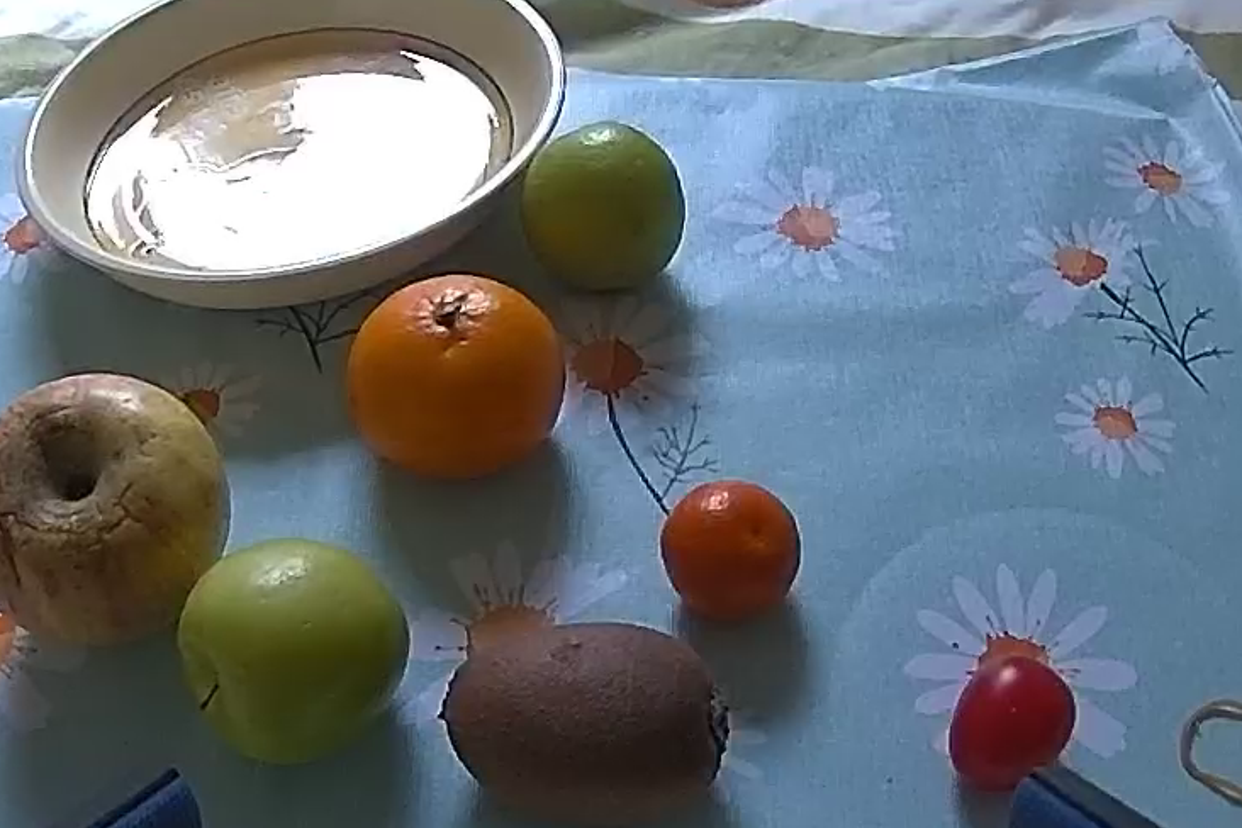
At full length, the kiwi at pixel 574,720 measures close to 0.066 m.
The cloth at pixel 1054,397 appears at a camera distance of 0.388 m.
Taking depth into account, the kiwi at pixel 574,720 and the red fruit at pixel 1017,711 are 0.109 m apart.
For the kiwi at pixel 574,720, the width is 0.047 m.
